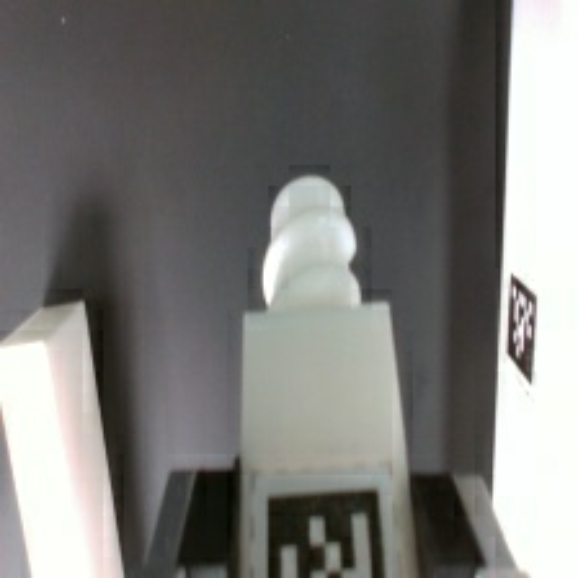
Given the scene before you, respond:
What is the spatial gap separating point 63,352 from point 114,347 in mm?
23

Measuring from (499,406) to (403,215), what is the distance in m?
0.064

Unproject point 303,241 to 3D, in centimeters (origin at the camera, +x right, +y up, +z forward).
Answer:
(0.2, 0.5, 8.8)

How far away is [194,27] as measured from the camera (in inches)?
6.44

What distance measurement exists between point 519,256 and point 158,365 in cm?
15.4

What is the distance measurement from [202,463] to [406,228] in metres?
0.111

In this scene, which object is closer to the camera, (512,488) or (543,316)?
(543,316)

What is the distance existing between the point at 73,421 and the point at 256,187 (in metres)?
0.094

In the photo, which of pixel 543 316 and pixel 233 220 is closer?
pixel 543 316

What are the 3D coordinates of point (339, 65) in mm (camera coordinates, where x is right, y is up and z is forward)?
(19, 50, 164)

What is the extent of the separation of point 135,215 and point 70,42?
0.149ft

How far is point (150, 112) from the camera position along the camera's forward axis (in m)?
0.169

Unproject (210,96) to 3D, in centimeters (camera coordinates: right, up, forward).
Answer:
(-3.4, 4.3, 16.8)

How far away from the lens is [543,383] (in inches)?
5.81

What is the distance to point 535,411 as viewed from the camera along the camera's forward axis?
0.153m

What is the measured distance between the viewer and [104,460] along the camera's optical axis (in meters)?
0.191

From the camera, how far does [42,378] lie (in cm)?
15.7

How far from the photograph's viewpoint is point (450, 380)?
18.3 cm

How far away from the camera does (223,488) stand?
0.081 metres

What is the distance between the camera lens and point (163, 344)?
18.4 centimetres

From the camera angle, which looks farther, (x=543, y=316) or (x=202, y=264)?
(x=202, y=264)
